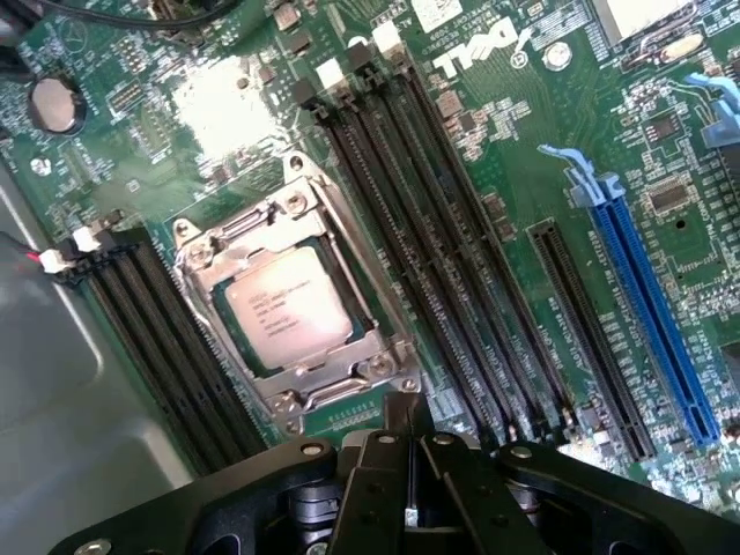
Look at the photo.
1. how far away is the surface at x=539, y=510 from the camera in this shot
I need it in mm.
Somewhere near 98 mm.
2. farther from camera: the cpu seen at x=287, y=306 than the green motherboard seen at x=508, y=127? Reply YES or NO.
YES.
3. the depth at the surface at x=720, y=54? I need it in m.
Depth: 0.135 m.
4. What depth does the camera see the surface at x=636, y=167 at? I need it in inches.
It's 5.8 in away.
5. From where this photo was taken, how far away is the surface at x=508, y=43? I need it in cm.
It's about 14.6 cm away.
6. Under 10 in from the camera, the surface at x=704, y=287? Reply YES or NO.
YES.
